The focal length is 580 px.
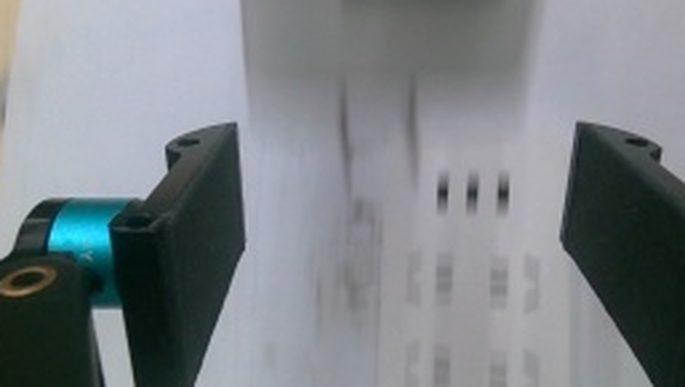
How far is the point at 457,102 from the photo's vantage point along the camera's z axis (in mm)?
307

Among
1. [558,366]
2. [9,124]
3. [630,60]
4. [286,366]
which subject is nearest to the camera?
[558,366]

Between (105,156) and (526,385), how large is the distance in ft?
0.940

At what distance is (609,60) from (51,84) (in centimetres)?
35.5

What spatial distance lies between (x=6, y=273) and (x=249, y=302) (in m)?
0.270

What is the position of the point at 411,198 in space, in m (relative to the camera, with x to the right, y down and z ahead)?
(0.034, 0.002, 0.282)

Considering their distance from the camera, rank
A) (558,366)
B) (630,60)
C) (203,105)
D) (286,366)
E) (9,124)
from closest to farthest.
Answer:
(558,366)
(630,60)
(286,366)
(203,105)
(9,124)

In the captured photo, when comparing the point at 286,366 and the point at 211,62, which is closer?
the point at 286,366

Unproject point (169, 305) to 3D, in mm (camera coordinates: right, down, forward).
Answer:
(-24, 15, 81)

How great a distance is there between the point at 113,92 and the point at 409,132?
212 mm

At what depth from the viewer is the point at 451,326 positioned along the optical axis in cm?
27.2

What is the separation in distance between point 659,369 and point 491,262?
7.22 inches

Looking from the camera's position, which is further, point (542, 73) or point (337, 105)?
point (337, 105)

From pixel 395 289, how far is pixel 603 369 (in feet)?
0.342

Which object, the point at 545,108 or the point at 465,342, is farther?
the point at 545,108

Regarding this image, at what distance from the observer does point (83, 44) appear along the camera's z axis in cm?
39.5

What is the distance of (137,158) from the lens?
1.216 feet

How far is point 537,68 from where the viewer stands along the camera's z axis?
11.63 inches

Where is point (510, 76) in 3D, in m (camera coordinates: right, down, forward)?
(0.089, -0.062, 0.300)

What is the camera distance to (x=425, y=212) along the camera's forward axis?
0.280 meters

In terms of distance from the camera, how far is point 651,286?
0.086m

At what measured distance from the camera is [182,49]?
36.8 cm

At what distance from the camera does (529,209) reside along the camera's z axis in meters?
0.264
